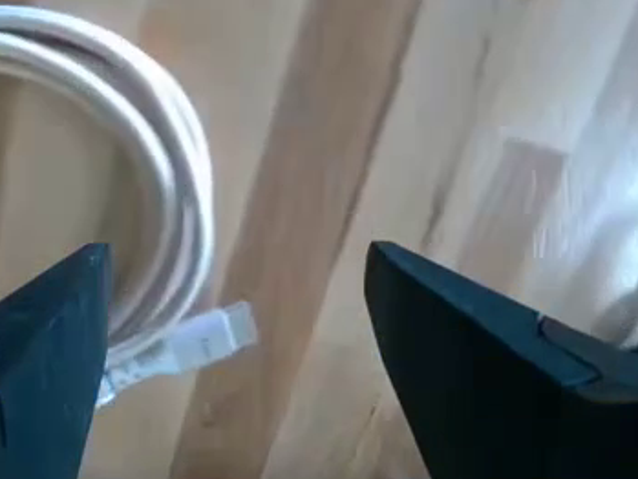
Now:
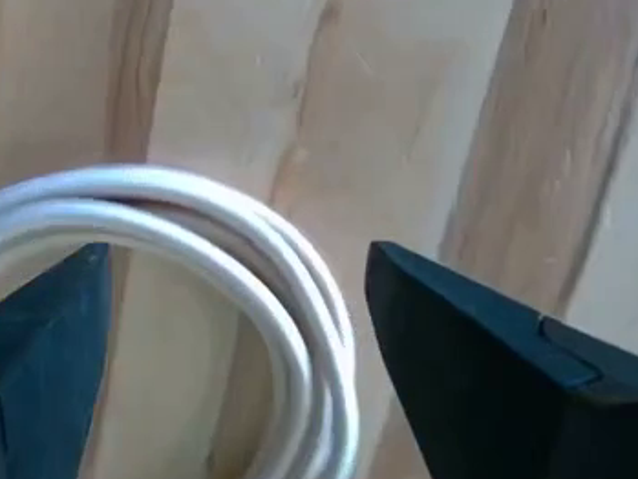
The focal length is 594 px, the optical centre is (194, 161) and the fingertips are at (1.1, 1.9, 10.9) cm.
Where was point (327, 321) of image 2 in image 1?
[190, 151]
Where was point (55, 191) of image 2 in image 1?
out of view
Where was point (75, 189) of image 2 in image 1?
out of view
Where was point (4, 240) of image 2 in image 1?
out of view
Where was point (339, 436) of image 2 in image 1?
[196, 251]
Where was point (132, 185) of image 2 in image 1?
[29, 20]
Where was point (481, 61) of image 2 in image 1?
out of view
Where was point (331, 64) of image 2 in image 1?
out of view
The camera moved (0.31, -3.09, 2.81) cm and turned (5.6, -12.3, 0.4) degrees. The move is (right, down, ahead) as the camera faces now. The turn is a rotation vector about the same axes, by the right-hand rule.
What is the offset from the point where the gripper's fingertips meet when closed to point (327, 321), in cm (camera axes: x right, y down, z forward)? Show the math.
Same point in image 1: (190, 151)
Lens distortion: small
With the camera's turn undone = (190, 151) rotated by (-5.6, 12.3, -0.4) degrees = (320, 209)
Shift in y = 209 - 321 = -112 px
Pixels from centre = 209 - 161 = 48 px
Depth = (focal length · move down - pixels from centre · move ahead) / shift = (594 · (-3.09) - 48 · 2.81) / (-112) = (-1835.46 - 134.88) / (-112) = -1970.34 / (-112) = 17.6 cm
Right of the camera = (x - centre x) · depth / focal length = (327 - 194) · 17.6 / 594 = 3.9 cm
Down from the camera = (y - centre y) · depth / focal length = (321 - 161) · 17.6 / 594 = 4.7 cm
From the fingertips = (right, down, depth) - fingertips = (3.9, 4.7, 17.6) - (1.1, 1.9, 10.9) = (2.8, 2.8, 6.7) cm
Between the fingers? no
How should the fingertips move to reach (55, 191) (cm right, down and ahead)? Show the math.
Same point in image 1: out of view, so can't triangulate
Depth by eye ≈ 16.1 cm
Right of the camera = (x - centre x) · depth / focal length = (55 - 194) · 16.1 / 594 = -3.8 cm
Down from the camera = (y - centre y) · depth / focal length = (191 - 161) · 16.1 / 594 = 0.8 cm
From the fingertips = (right, down, depth) - fingertips = (-3.8, 0.8, 16.1) - (1.1, 1.9, 10.9) = (-4.9, -1.1, 5.2) cm
Between the fingers? no
